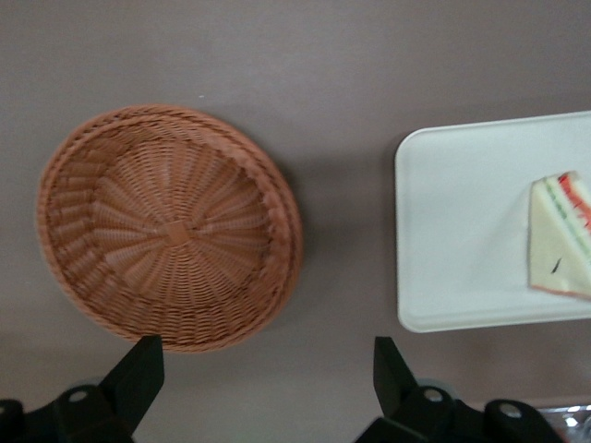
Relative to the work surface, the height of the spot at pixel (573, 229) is 1 inch.
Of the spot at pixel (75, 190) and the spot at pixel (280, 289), the spot at pixel (75, 190) is lower.
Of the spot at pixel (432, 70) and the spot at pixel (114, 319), the spot at pixel (114, 319) is higher.
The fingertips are 11 inches off the work surface.
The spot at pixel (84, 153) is 2 inches above the work surface.
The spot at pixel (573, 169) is 0 inches above the work surface.
